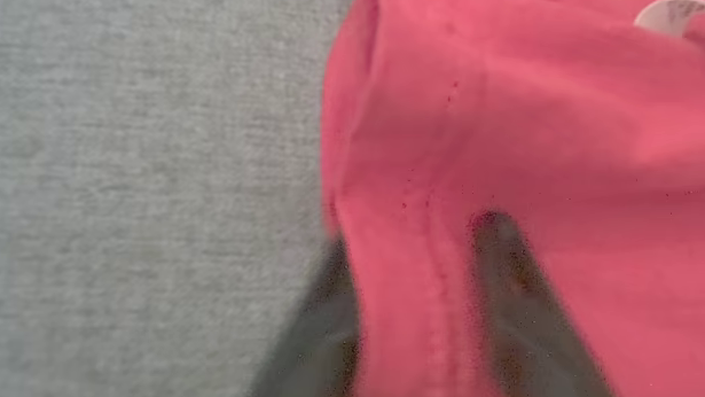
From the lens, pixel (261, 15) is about 0.11 metres away.
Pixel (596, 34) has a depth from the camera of 0.10 metres.
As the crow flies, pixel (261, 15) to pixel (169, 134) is 0.03 metres.
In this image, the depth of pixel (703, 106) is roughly 0.10 metres.
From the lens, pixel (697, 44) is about 0.10 metres away.
